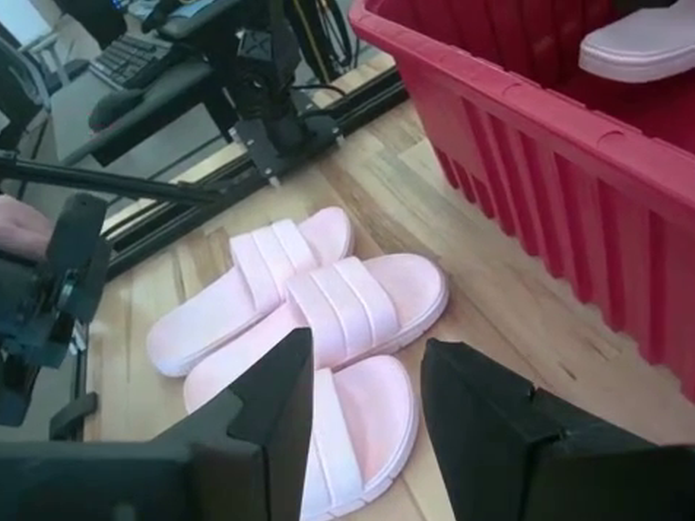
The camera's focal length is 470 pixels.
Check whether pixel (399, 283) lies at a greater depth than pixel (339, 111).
no
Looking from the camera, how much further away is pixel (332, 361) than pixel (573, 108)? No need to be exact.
16 cm
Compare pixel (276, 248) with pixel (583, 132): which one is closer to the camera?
pixel (583, 132)
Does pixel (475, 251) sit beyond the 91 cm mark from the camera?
no
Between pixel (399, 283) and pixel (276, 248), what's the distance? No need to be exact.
13 cm
